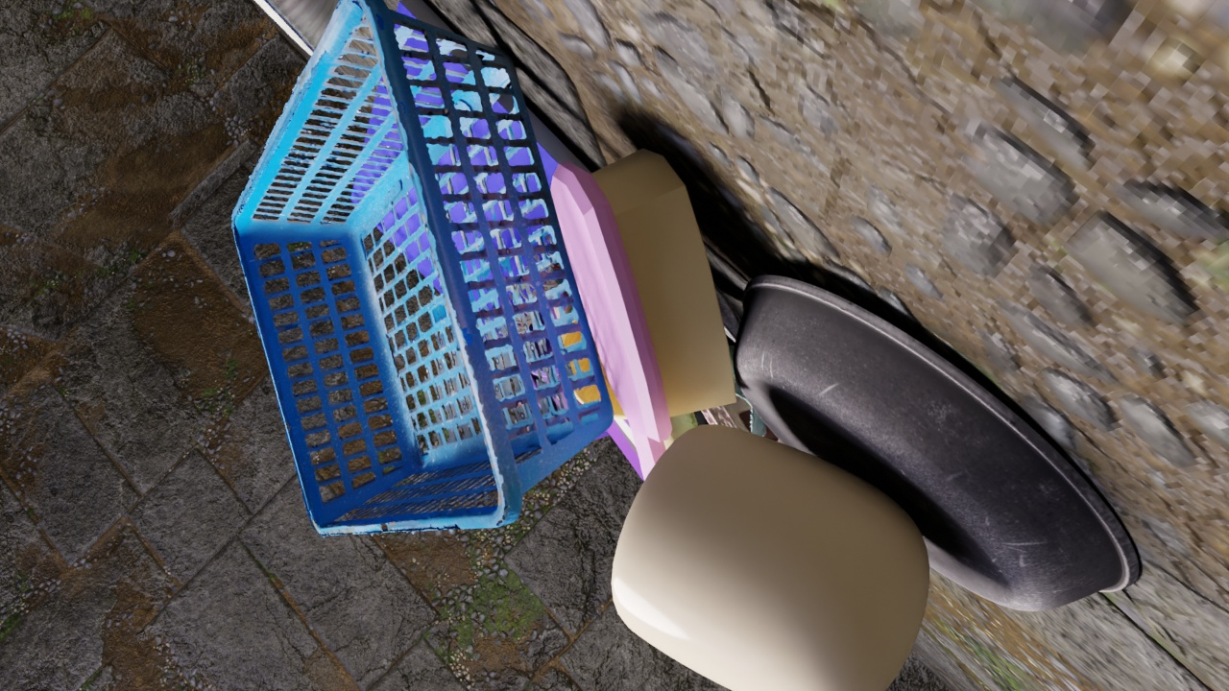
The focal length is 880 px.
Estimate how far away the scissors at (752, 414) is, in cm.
52.2
